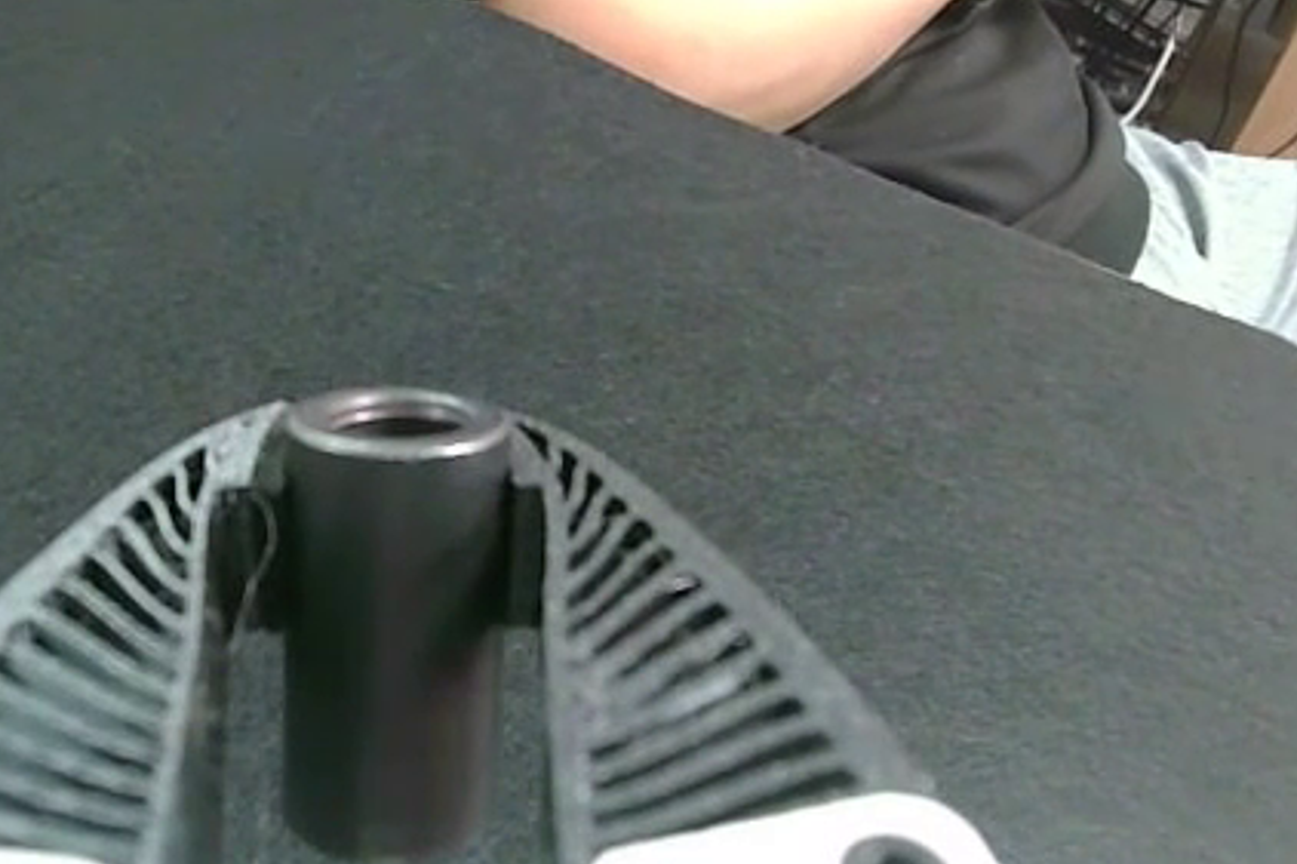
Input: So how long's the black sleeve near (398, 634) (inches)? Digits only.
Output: 1.7
